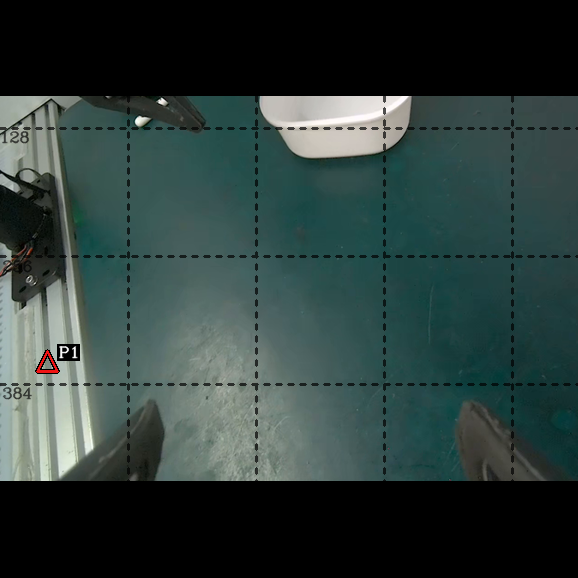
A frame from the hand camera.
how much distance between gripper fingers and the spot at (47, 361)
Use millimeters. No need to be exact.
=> about 397 millimeters
